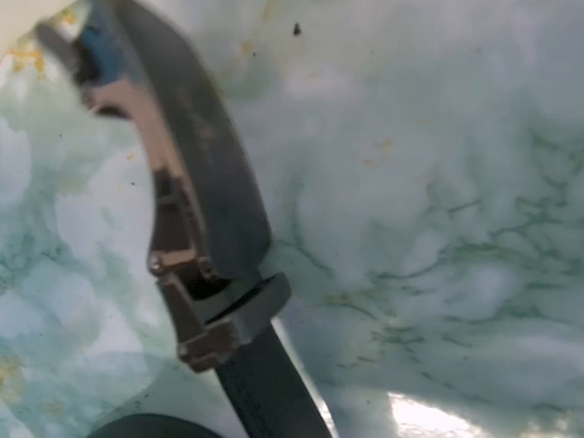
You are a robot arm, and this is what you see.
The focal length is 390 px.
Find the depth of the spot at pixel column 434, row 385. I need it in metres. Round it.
0.11 m

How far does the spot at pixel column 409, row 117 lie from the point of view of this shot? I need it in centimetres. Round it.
10 cm

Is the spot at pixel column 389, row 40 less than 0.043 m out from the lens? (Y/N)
N

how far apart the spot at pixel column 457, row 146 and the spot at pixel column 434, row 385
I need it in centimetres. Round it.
6 cm

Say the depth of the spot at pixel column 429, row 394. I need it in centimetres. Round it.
11 cm

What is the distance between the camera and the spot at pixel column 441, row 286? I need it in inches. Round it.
4 in

